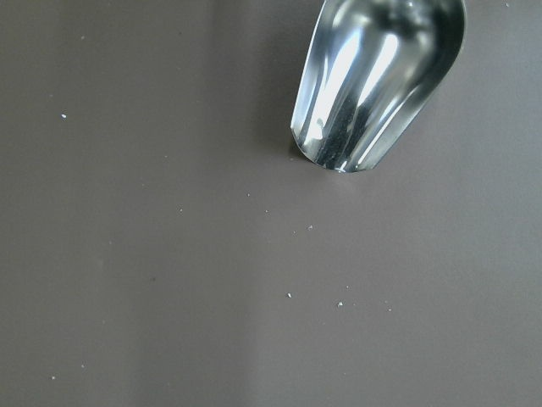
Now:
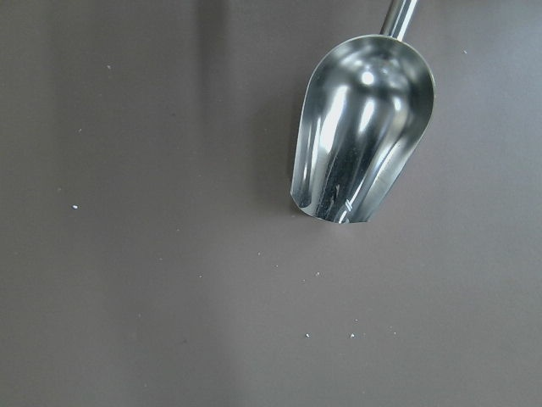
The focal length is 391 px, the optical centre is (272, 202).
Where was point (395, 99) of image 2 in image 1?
[420, 37]
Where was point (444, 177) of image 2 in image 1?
[466, 139]
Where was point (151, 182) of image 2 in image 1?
[145, 101]
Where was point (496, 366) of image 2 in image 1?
[505, 369]
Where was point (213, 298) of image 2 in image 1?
[192, 237]
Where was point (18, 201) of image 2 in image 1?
[7, 102]
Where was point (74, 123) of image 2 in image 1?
[78, 30]
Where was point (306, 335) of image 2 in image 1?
[288, 295]
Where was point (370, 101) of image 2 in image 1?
[390, 37]
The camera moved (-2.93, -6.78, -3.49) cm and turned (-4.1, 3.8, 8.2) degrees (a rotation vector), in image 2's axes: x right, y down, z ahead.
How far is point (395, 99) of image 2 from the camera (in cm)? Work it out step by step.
Match in image 1: (420, 37)
Lens distortion: small
Without the rotation = (420, 37) rotated by (4.1, -3.8, -8.2) degrees = (369, -11)
Shift in y = -11 - 99 = -110 px
Pixels from centre = -11 - 202 = -213 px
Depth = (focal length * move down - pixels from centre * move ahead) / shift = (391 * (-6.78) - (-213) * (-3.49)) / (-110) = (-2650.98 - 743.37) / (-110) = -3394.35 / (-110) = 30.9 cm
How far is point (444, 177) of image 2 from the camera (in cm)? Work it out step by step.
Match in image 1: (466, 139)
Lens distortion: small
Without the rotation = (466, 139) rotated by (4.1, -3.8, -8.2) degrees = (425, 87)
Shift in y = 87 - 177 = -90 px
Pixels from centre = 87 - 202 = -115 px
Depth = (focal length * move down - pixels from centre * move ahead) / shift = (391 * (-6.78) - (-115) * (-3.49)) / (-90) = (-2650.98 - 401.35) / (-90) = -3052.33 / (-90) = 33.9 cm
